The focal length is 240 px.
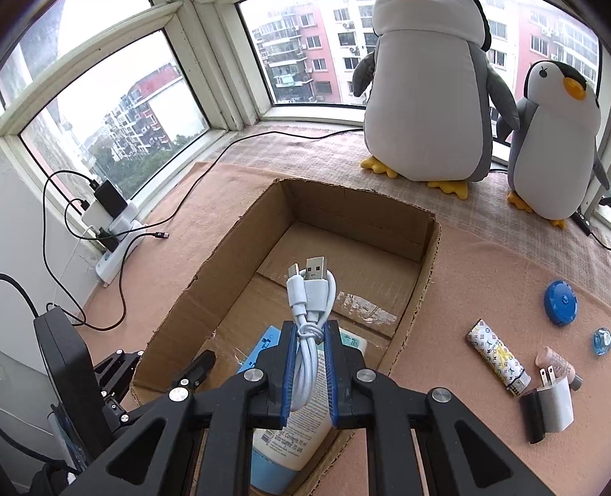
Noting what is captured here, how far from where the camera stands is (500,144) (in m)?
0.285

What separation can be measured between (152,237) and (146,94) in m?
0.313

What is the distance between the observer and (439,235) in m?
0.160

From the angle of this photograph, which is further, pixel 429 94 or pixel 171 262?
pixel 171 262

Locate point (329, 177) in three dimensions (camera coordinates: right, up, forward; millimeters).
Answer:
(33, 100, 335)

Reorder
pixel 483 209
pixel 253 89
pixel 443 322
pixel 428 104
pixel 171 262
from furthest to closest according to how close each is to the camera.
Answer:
pixel 253 89 > pixel 171 262 > pixel 483 209 > pixel 428 104 > pixel 443 322

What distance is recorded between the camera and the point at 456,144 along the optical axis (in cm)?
22.3

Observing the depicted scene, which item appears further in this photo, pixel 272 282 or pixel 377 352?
pixel 272 282

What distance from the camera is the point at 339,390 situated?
0.070 m

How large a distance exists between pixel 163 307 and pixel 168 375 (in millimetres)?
106

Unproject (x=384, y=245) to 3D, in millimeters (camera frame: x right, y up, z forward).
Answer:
(77, 3, 231)

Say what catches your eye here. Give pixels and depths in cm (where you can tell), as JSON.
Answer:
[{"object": "blue round case", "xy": [561, 303]}, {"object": "white charger plug", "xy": [556, 406]}, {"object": "open cardboard box", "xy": [213, 267], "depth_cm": 21.1}, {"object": "white lotion tube", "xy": [296, 437], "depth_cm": 12.8}, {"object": "pinkish tube", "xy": [558, 366]}, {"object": "blue plastic stand", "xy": [265, 342]}]

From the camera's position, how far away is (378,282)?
0.216 metres

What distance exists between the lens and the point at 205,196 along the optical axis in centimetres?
38.2

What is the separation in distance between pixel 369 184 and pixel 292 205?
0.367 ft

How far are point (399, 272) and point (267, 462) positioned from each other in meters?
0.196

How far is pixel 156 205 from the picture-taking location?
0.420m

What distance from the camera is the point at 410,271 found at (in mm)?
215
